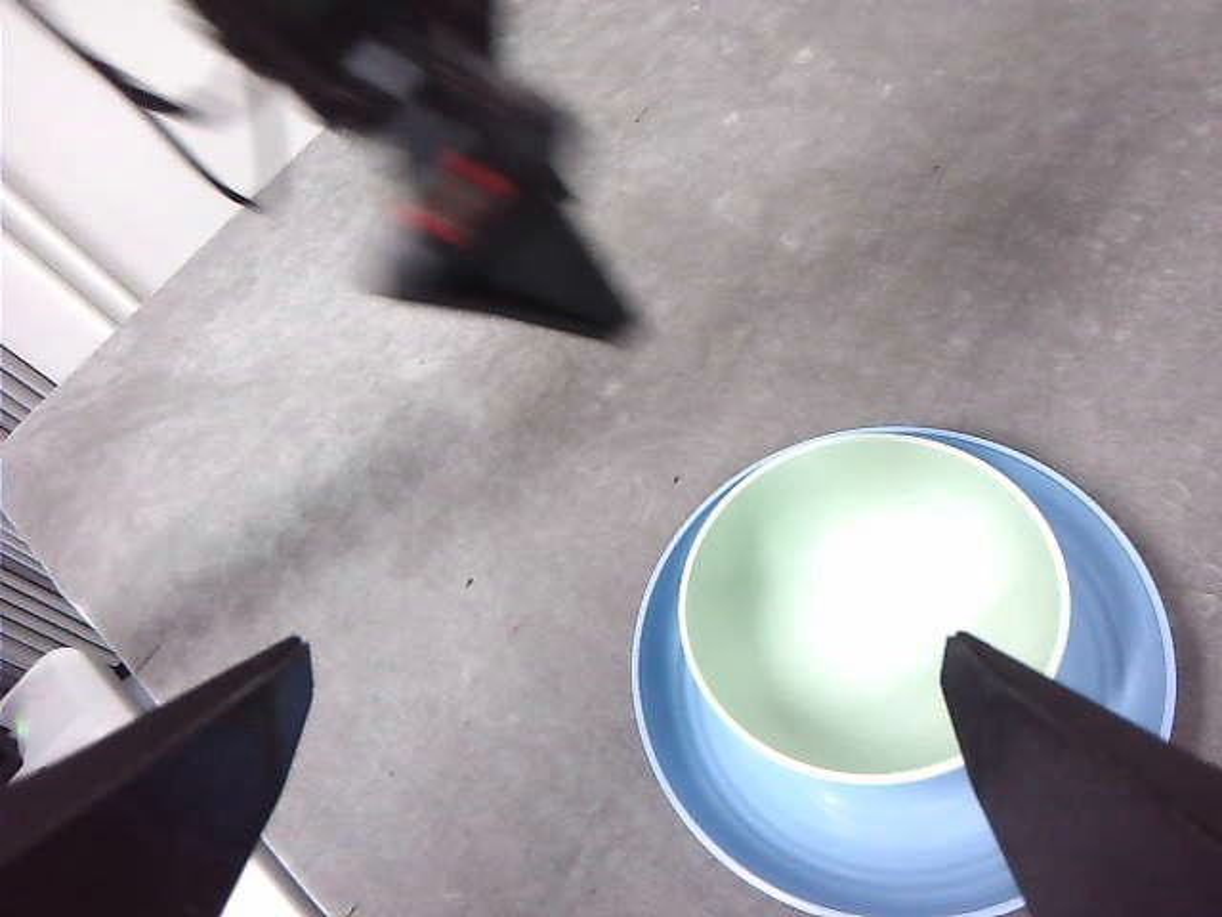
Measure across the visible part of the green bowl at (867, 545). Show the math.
Real size ~ 13.8 cm
Edge pixels: (740, 733), (1000, 474)
Size in pixels = sqrt((1000 - 740)**2 + (733 - 474)**2) = 367 px
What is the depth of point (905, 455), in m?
0.348
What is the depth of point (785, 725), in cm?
33.0
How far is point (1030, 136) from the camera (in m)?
0.487
